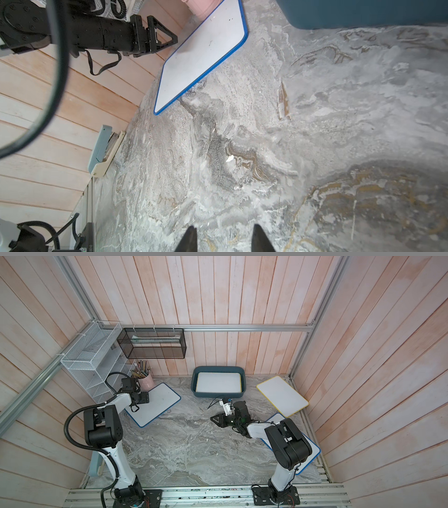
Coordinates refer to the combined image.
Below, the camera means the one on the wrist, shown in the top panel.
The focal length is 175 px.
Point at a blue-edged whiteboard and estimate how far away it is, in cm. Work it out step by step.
Pixel: (204, 48)
Opposite edges: (154, 104), (243, 11)
Size in pixels = √((243 − 154)² + (104 − 11)²) = 129 px
Real size ≈ 31.0 cm
Distance from the camera = focal length × real size / size in pixels = 175 × 31.0 / 129 = 42.1 cm
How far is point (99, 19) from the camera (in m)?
0.305
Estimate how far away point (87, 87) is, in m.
0.539
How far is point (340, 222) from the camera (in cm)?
13.4
